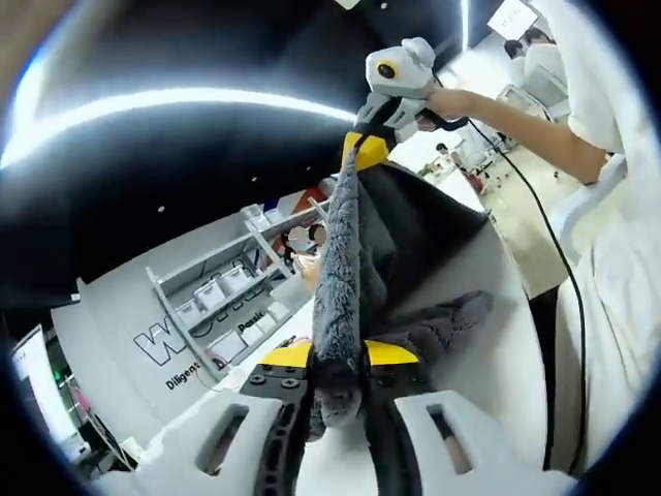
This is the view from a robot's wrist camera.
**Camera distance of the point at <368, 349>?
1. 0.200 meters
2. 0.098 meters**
2. 0.098 meters

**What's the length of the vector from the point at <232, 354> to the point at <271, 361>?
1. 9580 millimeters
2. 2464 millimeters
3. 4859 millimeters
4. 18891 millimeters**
2. 2464 millimeters

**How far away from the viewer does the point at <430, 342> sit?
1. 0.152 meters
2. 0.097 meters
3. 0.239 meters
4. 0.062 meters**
1. 0.152 meters

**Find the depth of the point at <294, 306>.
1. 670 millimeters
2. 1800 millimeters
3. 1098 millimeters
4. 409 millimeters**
2. 1800 millimeters

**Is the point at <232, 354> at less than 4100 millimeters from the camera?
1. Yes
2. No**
1. Yes

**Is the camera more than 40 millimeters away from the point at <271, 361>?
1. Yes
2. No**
1. Yes

